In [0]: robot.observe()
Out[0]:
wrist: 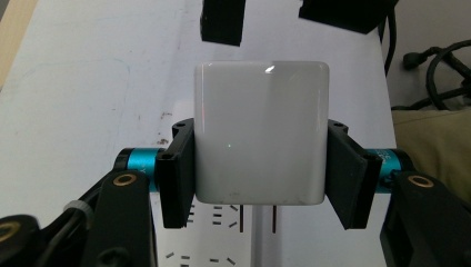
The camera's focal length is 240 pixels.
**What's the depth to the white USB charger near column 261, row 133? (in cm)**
8.7

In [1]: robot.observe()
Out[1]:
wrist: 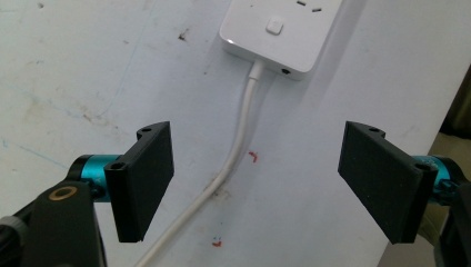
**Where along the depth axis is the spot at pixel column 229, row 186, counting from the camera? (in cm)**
23.4

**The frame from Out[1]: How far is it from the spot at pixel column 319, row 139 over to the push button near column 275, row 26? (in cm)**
10.9

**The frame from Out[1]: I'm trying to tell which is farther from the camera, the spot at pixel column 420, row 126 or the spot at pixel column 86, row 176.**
spot at pixel column 420, row 126

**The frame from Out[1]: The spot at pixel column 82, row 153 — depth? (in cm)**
24.5

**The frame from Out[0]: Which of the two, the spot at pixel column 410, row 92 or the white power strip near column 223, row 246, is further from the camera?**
spot at pixel column 410, row 92

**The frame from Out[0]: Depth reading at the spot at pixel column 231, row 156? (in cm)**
8.8

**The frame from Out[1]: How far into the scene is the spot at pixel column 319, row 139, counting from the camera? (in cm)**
22.8

